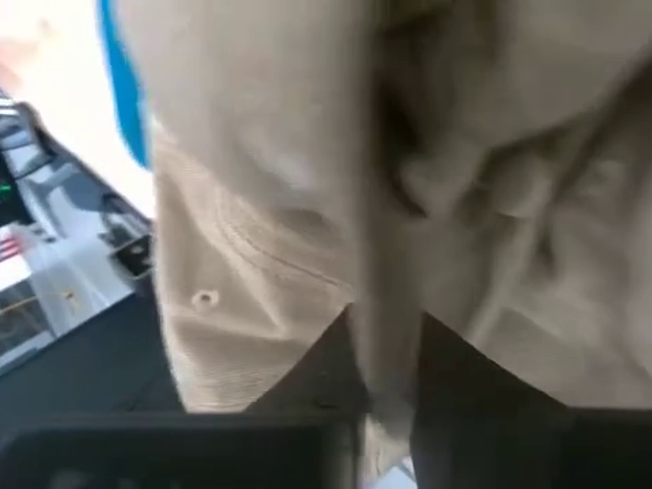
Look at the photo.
Pixel (520,91): less than 10 cm from camera? Answer: Yep.
Say the depth of pixel (469,450). Roughly is fine. Answer: 6 cm.
Tell me the distance from the viewpoint to pixel (575,394). Roughly is fine. Answer: 11 cm.
Depth to pixel (246,366), please. Roughly is fine. Answer: 12 cm.
How far apart, point to point, are pixel (347,408) and pixel (106,163)? Roughly is fine. Answer: 46 cm.
How far does the camera sit from pixel (651,200)? Roughly is fine. Answer: 8 cm.
